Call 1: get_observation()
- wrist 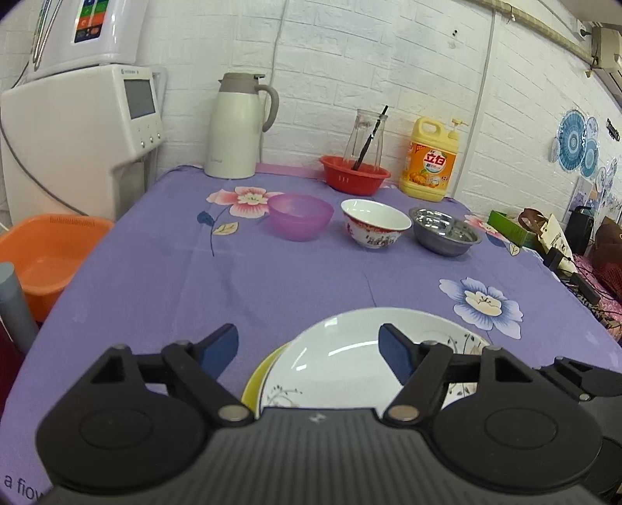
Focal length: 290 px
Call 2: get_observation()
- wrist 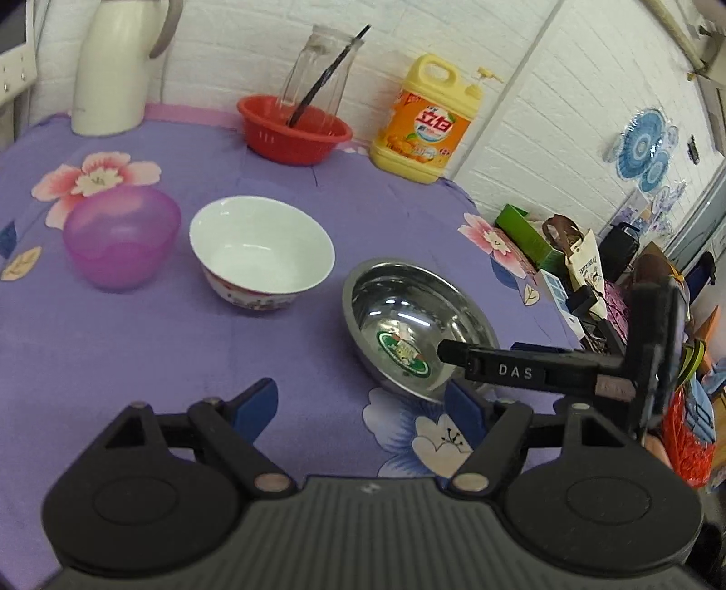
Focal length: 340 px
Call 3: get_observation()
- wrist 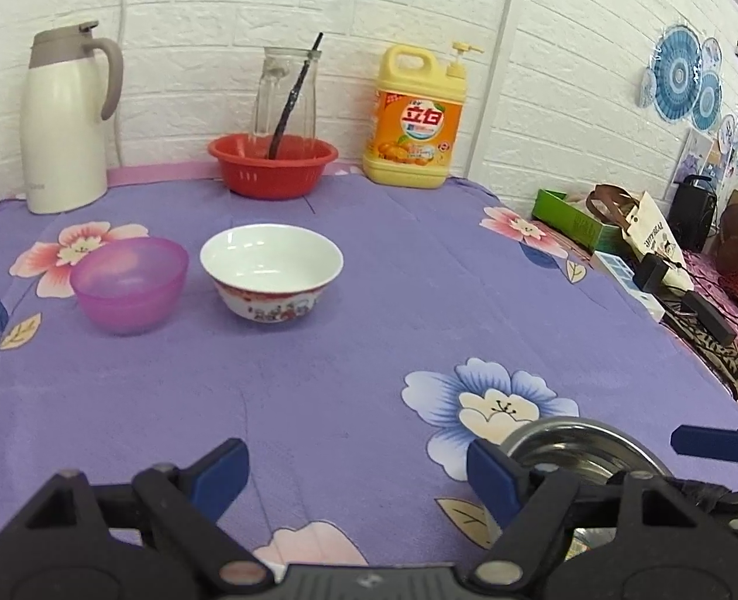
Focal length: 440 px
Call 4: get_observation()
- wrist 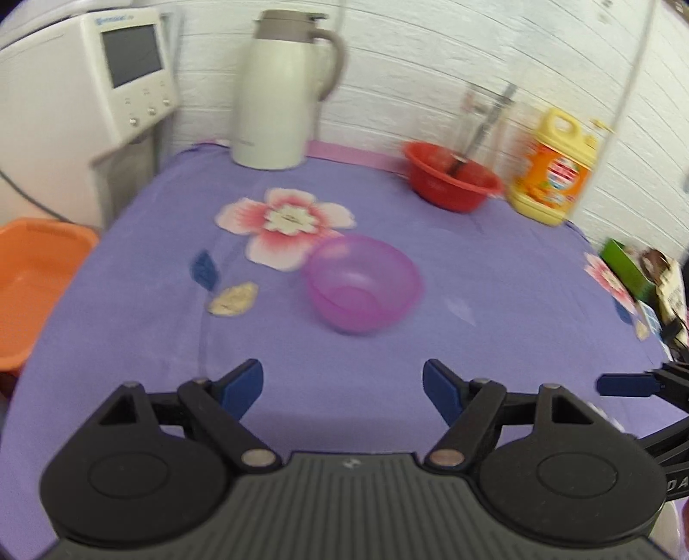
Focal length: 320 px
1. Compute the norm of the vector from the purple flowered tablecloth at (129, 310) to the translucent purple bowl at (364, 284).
0.219 m
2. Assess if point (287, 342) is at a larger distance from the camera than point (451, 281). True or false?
False
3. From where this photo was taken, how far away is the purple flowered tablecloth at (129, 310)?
0.223 m
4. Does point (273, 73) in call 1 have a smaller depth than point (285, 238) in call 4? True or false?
False
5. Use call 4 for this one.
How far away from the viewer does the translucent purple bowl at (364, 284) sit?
0.309 m
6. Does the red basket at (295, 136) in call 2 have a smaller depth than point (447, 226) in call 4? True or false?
True
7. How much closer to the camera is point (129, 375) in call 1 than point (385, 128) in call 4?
0.485 m
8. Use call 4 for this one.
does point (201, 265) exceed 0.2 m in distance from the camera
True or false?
True
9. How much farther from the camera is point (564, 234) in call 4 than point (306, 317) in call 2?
0.306 m
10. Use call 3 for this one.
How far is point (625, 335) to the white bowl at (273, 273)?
0.377 m
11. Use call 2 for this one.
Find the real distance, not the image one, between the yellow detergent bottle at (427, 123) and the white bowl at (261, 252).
0.399 m
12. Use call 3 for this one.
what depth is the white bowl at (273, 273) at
0.377 m
